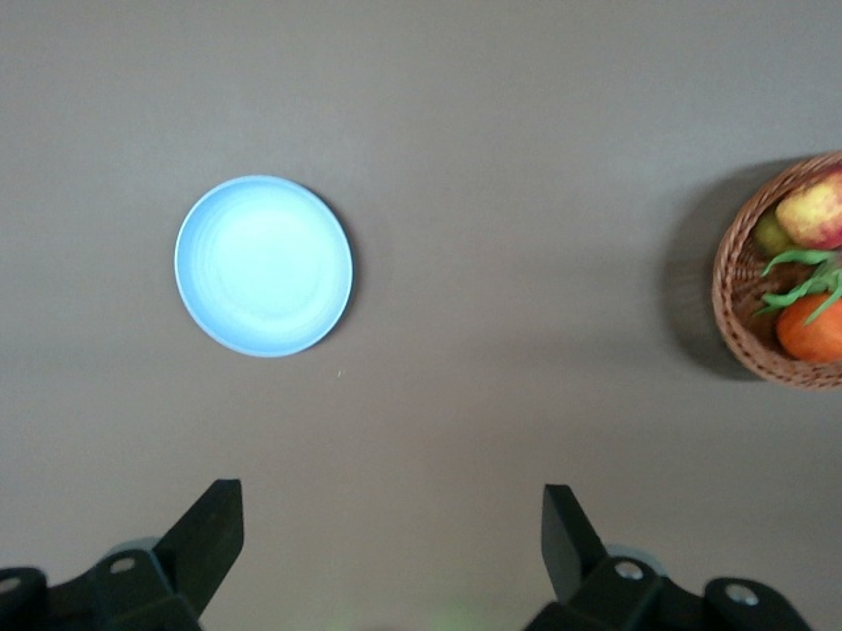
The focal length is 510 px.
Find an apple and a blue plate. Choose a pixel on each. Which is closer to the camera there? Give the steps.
Apple: pixel (808, 213), depth: about 45.0 cm
Blue plate: pixel (265, 268), depth: about 58.4 cm
Depths: 45.0 < 58.4
Answer: apple
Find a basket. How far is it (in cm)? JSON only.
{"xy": [738, 292], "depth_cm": 56.7}
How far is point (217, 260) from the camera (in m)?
0.58
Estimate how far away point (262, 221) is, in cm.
57.2
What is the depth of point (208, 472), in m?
0.65
